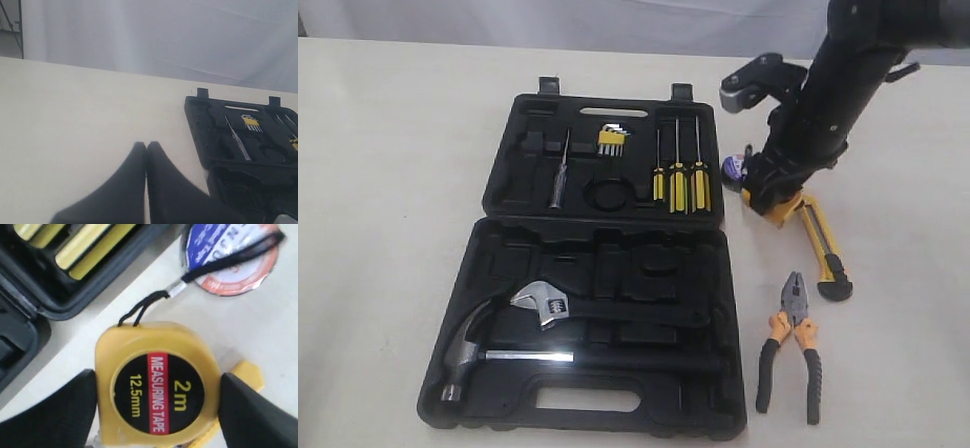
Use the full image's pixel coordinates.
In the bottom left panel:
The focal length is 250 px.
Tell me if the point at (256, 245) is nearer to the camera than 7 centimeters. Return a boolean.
False

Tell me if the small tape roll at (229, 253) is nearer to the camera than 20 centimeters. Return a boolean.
True

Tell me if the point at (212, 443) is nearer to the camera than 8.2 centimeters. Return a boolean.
False

